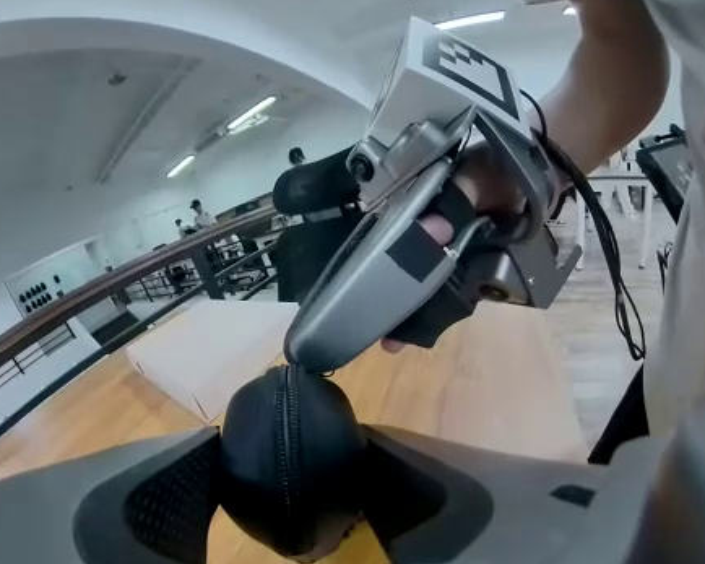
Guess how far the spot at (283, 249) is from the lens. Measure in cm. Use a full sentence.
The range from the camera to the spot at (283, 249) is 81.3 cm.

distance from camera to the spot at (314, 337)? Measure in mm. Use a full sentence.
Looking through the camera, the spot at (314, 337) is about 95 mm away.

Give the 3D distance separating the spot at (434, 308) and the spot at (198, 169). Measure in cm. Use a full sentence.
The segment joining the spot at (434, 308) and the spot at (198, 169) has a length of 644.3 cm.

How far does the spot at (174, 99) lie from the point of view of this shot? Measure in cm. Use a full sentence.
Measured from the camera, the spot at (174, 99) is 263.4 cm away.

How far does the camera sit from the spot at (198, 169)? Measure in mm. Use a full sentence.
The camera is separated from the spot at (198, 169) by 4813 mm.

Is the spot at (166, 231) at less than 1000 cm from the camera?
Yes.

